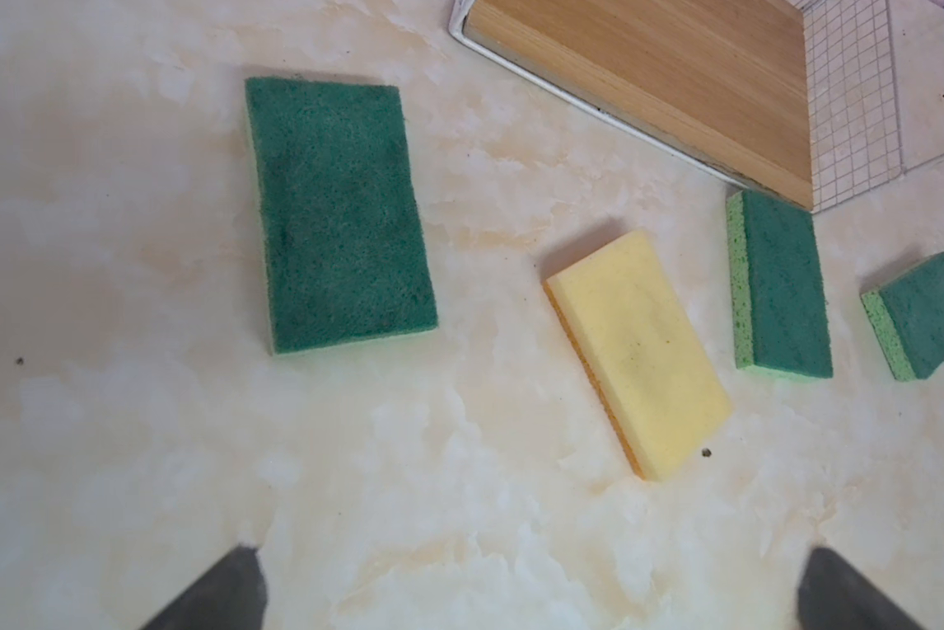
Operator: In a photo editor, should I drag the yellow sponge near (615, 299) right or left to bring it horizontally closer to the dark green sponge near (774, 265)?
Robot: right
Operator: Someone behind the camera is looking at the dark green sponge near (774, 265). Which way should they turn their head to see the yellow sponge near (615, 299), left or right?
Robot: left
